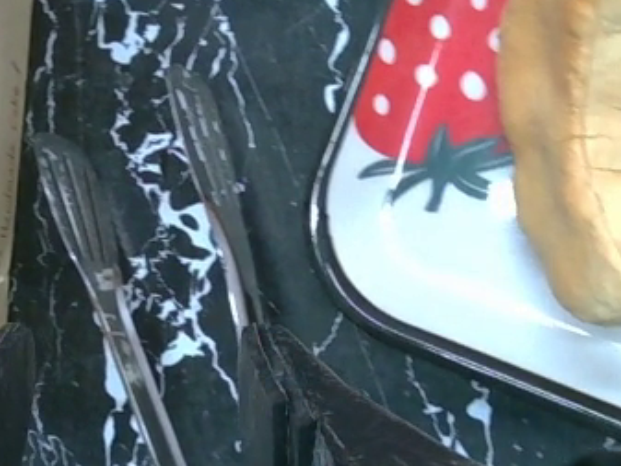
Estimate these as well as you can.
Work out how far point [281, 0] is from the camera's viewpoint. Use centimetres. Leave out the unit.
30.6
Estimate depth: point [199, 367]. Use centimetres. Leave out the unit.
30.4
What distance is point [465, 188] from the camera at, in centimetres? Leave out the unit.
27.0
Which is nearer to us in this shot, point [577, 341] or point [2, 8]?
point [577, 341]
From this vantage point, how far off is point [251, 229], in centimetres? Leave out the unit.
30.1
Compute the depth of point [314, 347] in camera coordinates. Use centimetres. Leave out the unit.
28.8
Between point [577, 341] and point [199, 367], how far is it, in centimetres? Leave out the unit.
13.3
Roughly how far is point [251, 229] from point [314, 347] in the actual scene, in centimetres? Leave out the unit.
5.0
